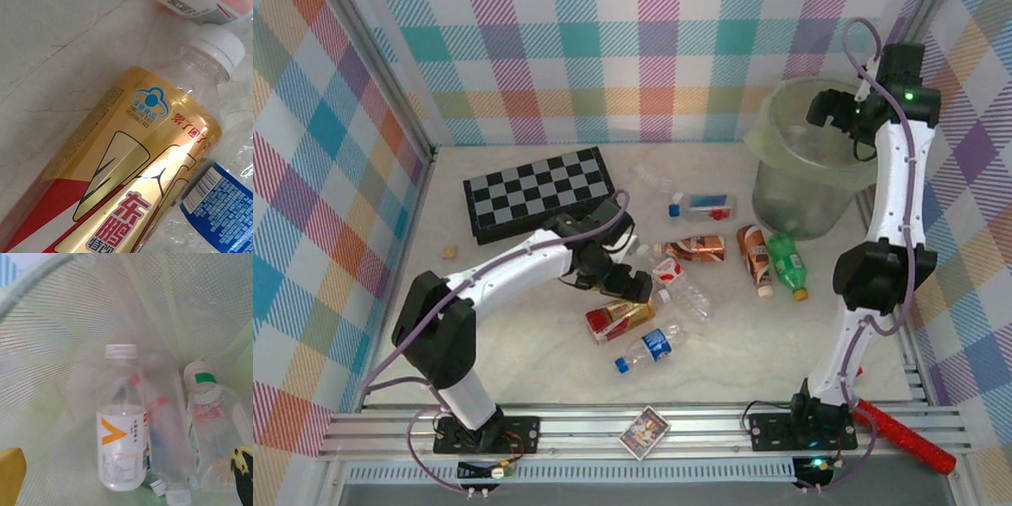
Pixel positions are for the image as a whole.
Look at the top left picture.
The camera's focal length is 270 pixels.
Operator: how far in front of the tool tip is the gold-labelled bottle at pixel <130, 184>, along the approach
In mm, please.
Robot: 30 millimeters.
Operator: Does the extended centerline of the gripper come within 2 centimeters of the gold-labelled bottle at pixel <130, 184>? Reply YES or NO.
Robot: YES.
